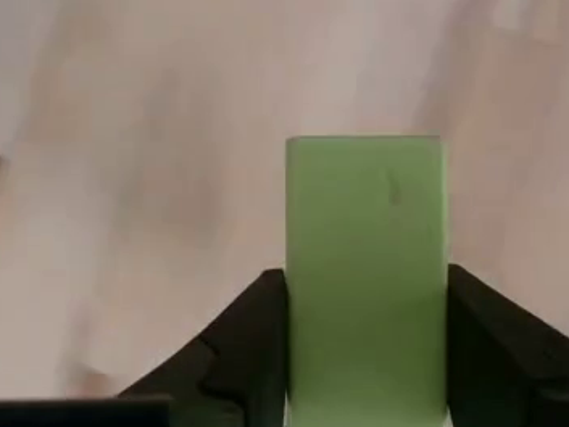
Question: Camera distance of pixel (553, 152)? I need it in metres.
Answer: 0.158 m.

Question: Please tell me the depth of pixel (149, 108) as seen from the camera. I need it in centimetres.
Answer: 16.7 cm.

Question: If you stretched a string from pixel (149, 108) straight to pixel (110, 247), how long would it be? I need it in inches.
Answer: 1.8 in.

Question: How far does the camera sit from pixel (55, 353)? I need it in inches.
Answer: 6.8 in.

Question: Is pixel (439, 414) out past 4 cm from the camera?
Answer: Yes.

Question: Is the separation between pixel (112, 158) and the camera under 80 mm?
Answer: No.

